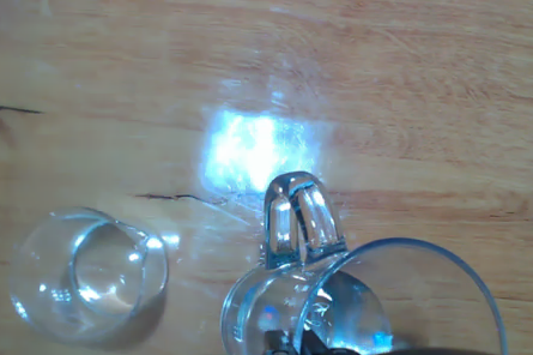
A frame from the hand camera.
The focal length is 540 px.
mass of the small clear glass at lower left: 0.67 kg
Measure the width of the tumbler near column 88, row 278 from the image. Measure in cm.
13.4 cm
If I'm looking through this camera, how far away is the tumbler near column 88, row 278? Measure in cm.
45.4 cm
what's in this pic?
Clear glassware, including a piece with a handle, on a wooden surface with a bright patch of glare.
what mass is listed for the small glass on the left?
The small glass on the left is listed at 0.67 kg.
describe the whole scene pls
A light brown wooden surface is seen from above, with a few dark cracks in it. A small clear glass sits at the lower left, and a larger clear vessel with a looped handle is at the bottom, partly cut off by the frame. A bright bluish-white glare reflects off the surface near the middle.
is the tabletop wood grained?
Yes, the surface has a visible wood grain.
